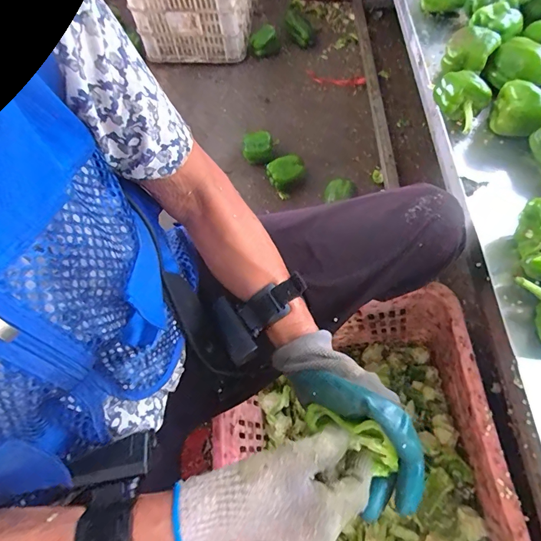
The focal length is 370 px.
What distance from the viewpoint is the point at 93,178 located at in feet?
0.91

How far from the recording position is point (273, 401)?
0.65 meters

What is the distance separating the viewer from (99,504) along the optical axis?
11.70 inches

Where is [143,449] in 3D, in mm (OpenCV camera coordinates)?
(-99, 139, 309)

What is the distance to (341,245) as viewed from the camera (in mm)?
412

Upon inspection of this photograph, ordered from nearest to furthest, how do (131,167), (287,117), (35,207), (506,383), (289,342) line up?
(35,207) < (131,167) < (289,342) < (506,383) < (287,117)

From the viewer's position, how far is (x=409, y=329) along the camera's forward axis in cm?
62.6

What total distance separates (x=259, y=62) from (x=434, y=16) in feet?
2.00

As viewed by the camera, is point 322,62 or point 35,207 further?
point 322,62

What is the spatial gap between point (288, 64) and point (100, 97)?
98.8cm

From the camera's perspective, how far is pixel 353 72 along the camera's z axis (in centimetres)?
106.1

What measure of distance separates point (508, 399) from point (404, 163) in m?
0.72

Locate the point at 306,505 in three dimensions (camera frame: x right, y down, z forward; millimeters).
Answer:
(28, 172, 286)

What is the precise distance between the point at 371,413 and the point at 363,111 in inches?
37.15

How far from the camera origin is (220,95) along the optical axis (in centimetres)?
107.8

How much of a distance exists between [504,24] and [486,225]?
0.30 meters

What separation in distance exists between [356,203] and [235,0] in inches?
35.05

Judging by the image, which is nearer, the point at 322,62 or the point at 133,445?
the point at 133,445

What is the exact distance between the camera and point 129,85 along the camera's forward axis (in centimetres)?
27.7

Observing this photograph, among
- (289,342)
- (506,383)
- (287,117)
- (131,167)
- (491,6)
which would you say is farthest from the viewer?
(287,117)

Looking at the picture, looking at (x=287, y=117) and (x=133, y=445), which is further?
(x=287, y=117)

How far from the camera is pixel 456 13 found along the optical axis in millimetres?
614

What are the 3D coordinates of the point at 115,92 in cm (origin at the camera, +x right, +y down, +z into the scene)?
(-11.4, -13.2, 27.1)
